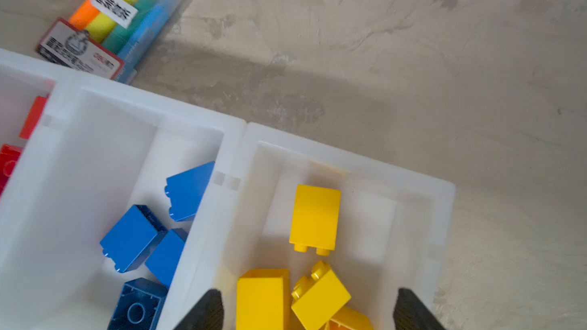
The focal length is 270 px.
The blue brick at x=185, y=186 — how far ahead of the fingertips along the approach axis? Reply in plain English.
110 millimetres along the approach axis.

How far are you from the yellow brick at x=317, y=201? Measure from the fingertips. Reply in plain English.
Something like 98 millimetres.

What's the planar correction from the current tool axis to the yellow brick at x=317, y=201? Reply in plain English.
You'd move 8 millimetres to the right and 26 millimetres down.

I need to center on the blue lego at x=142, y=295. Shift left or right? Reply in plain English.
left

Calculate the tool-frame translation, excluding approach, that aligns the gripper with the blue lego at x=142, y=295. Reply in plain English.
The sideways and vertical offset from the gripper's axis to the blue lego at x=142, y=295 is 122 millimetres to the left and 92 millimetres down.

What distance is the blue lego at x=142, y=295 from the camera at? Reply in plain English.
The blue lego at x=142, y=295 sits about 202 millimetres away.

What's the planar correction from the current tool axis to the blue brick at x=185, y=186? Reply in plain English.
The in-plane displacement from the gripper axis to the blue brick at x=185, y=186 amounts to 89 millimetres to the left and 24 millimetres down.

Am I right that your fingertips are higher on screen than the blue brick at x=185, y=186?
No.

